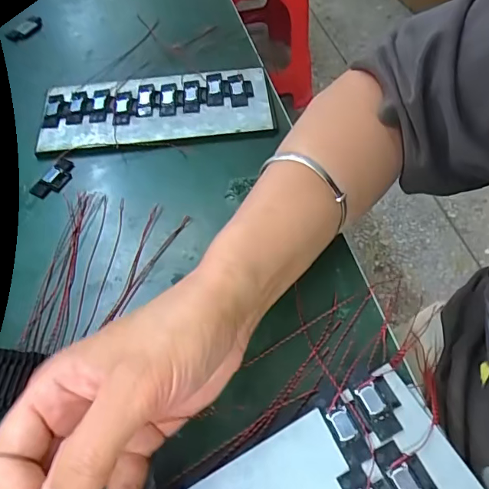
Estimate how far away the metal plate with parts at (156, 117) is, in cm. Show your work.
Endpoints: (41, 121), (269, 99)
True span ≈ 19.9 cm
Span in the image = √((269 − 41)² + (121 − 99)²) = 229 px
Focal length ≈ 460 px
Distance = focal length × true span / span in the image = 460 × 19.9 / 229 = 40.0 cm
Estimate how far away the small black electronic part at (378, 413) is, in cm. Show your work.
Endpoints: (364, 385), (391, 437)
True span ≈ 3.2 cm
Span in the image = √((391 − 364)² + (437 − 385)²) = 59 px
Distance = focal length × true span / span in the image = 460 × 3.2 / 59 = 24.9 cm
